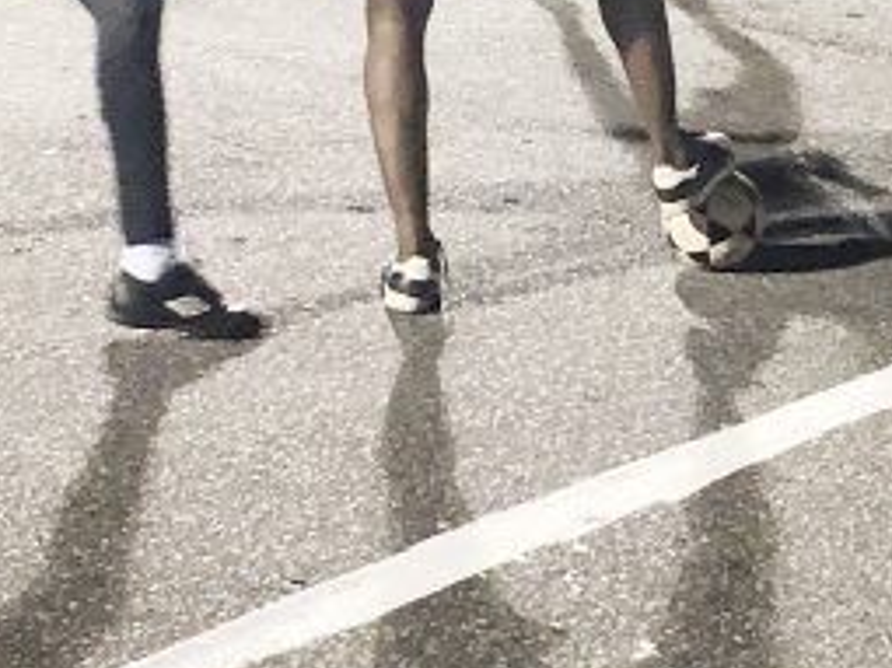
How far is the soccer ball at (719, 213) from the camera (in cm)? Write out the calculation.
Edges: (660, 217), (764, 217)
Actual span ≈ 22.2 cm
Span in the image = 764 - 660 = 104 px
Focal length ≈ 3210 px
Distance = focal length * actual span / span in the image = 3210 * 22.2 / 104 = 685.2 cm
